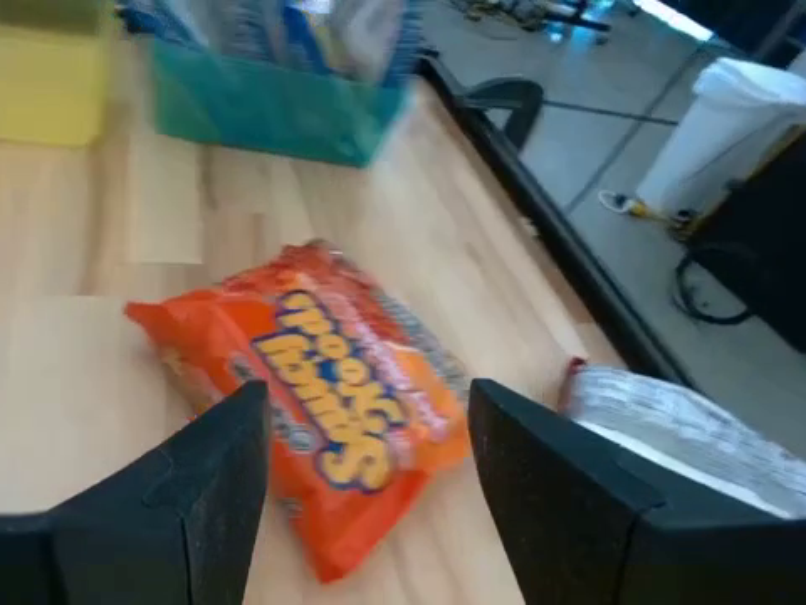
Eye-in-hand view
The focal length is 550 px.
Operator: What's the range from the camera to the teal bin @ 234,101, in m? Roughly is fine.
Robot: Around 0.37 metres.
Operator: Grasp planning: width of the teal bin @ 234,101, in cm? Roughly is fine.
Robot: 6 centimetres
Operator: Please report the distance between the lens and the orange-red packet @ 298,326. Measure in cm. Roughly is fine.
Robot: It's roughly 23 centimetres from the lens.
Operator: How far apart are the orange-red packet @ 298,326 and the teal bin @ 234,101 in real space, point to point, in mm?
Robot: It's about 207 millimetres.
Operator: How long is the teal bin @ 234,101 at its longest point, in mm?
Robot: 164 millimetres or so.
